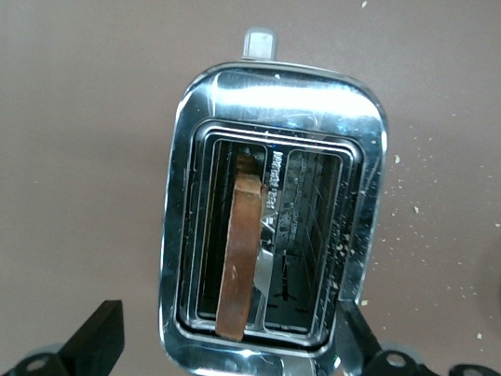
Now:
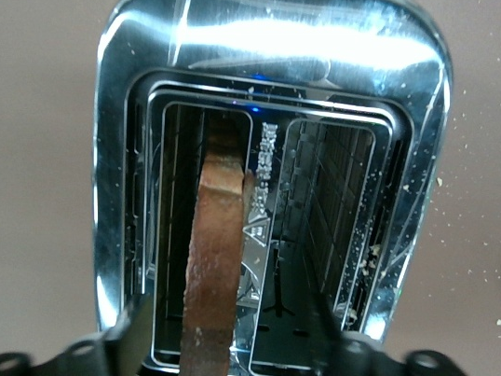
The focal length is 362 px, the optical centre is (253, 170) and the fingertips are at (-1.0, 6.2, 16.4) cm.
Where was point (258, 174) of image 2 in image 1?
[270, 183]
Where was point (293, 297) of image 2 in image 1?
[296, 289]
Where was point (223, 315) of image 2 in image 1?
[249, 263]
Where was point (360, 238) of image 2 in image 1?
[336, 227]
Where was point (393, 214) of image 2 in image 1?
[356, 210]
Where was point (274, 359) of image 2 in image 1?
[281, 322]
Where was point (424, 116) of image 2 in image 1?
[370, 147]
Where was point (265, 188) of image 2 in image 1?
[275, 192]
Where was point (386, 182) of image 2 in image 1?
[352, 190]
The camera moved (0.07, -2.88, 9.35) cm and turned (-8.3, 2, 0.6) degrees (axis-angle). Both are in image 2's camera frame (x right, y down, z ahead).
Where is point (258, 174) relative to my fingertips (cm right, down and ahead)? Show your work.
In image 1: (270, 183)
Lens distortion: small
Without the rotation = (270, 183) rotated by (8.3, -2, -0.6) degrees = (257, 130)
Parallax in y = 130 - 174 = -44 px
Pixels from centre = 130 - 170 = -40 px
Depth = (focal length * move down - pixels from centre * move ahead) / parallax = (362 * (-2.88) - (-40) * 9.35) / (-44) = (-1042.56 - (-374)) / (-44) = -668.56 / (-44) = 15.2 cm
Right of the camera = (x - centre x) * depth / focal length = (258 - 253) * 15.2 / 362 = 0.2 cm
Down from the camera = (y - centre y) * depth / focal length = (174 - 170) * 15.2 / 362 = 0.2 cm
From the fingertips = (right, down, depth) - fingertips = (0.2, 0.2, 15.2) - (-1.0, 6.2, 16.4) = (1.2, -6.0, -1.2) cm
Would closing now pinch that exact spot? no
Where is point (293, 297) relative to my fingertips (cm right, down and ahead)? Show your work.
In image 1: (296, 289)
Lens distortion: small
Without the rotation = (296, 289) rotated by (8.3, -2, -0.6) degrees = (283, 232)
Parallax in y = 232 - 297 = -65 px
Pixels from centre = 232 - 170 = 62 px
Depth = (focal length * move down - pixels from centre * move ahead) / parallax = (362 * (-2.88) - 62 * 9.35) / (-65) = (-1042.56 - 579.7) / (-65) = -1622.26 / (-65) = 25.0 cm
Right of the camera = (x - centre x) * depth / focal length = (293 - 253) * 25.0 / 362 = 2.8 cm
Down from the camera = (y - centre y) * depth / focal length = (297 - 170) * 25.0 / 362 = 8.8 cm
From the fingertips = (right, down, depth) - fingertips = (2.8, 8.8, 25.0) - (-1.0, 6.2, 16.4) = (3.8, 2.6, 8.6) cm
Would closing now pinch that exact spot? no
